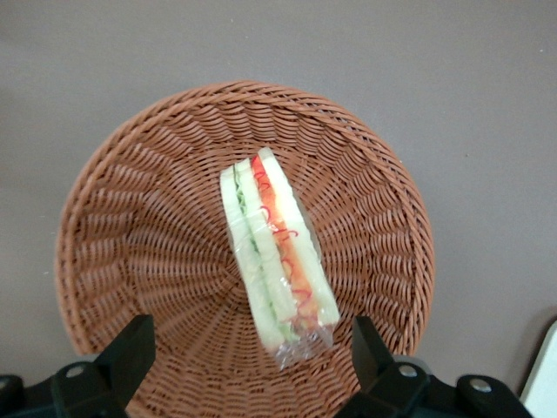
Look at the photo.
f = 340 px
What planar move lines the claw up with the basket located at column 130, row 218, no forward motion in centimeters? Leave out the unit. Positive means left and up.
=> [+11.9, +2.6]
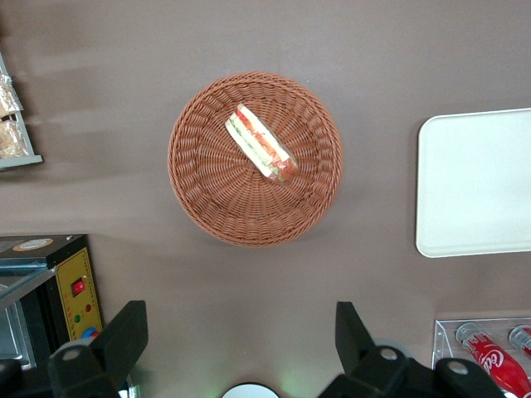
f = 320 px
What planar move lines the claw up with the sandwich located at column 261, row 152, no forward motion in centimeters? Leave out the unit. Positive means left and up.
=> [-0.5, +7.3]
